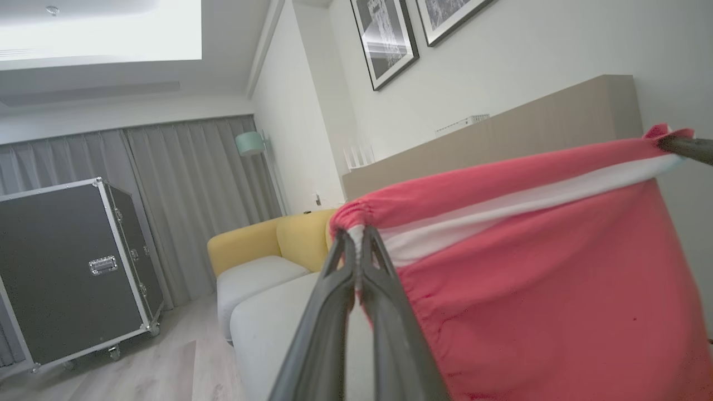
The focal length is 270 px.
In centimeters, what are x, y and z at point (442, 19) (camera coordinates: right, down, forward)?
(38.3, -87.5, 120.7)

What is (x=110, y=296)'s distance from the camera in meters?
1.84

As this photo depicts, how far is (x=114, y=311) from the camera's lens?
6.056 feet

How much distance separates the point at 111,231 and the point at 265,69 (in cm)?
192.9

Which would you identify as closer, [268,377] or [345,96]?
[268,377]

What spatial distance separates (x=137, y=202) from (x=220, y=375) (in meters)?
2.39

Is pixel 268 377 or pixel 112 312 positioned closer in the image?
pixel 268 377

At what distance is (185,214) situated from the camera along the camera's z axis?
9.956 ft

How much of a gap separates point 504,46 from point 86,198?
8.586ft

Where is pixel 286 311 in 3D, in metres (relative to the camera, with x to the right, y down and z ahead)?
(-0.276, 0.384, 1.055)

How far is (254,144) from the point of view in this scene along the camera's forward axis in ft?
9.65

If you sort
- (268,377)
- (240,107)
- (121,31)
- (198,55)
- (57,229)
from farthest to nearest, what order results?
(240,107) > (198,55) > (121,31) > (57,229) > (268,377)

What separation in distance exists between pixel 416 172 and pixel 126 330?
2.26 metres

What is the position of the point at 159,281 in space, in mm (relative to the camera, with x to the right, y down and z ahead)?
(-2072, 721, 2797)

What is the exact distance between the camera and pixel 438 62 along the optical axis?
131.5cm

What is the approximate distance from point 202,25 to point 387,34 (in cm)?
166.9

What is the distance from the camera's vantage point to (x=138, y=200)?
2.83 m

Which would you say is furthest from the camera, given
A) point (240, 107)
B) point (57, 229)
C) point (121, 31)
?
point (240, 107)

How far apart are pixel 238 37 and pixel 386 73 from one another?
1.70 m

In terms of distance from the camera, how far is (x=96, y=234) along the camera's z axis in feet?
5.95

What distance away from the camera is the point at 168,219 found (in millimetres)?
2955

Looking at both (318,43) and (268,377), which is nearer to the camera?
(268,377)

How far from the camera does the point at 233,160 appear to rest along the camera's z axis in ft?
10.95
